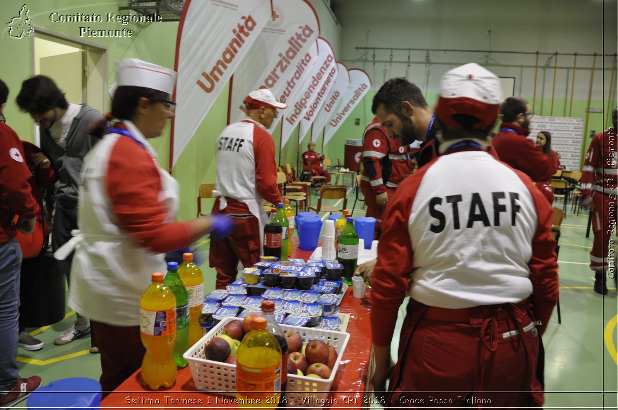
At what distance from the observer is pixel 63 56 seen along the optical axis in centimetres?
455

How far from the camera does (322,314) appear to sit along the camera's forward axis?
171 centimetres

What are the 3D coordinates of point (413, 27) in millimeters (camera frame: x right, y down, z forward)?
(4000, -6817, 15703)

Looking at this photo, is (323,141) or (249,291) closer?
(249,291)

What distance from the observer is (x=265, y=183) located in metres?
3.03

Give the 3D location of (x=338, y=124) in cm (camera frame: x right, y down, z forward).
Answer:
(104, -279, 1422)

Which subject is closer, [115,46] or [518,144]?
[518,144]

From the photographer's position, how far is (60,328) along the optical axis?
3330mm

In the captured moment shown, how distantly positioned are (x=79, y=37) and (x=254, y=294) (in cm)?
362

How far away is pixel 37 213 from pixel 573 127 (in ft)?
57.7

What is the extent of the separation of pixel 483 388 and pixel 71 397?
1039 millimetres

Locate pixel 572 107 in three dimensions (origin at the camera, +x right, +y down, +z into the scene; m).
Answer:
(9.95, -3.69, 15.48)

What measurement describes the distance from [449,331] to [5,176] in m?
2.14

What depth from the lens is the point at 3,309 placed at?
7.14ft

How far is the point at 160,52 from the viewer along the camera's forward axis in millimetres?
5539

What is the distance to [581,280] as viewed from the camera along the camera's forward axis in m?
5.38

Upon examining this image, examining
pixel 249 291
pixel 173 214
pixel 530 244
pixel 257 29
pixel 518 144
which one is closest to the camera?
pixel 530 244

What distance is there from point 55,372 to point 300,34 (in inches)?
190

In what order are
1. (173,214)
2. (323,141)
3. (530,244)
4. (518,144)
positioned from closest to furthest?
(530,244) → (173,214) → (518,144) → (323,141)

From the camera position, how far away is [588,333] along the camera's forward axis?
3805 millimetres

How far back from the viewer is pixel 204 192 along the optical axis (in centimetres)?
582

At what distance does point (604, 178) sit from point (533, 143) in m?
1.70

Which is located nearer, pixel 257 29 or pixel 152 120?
pixel 152 120
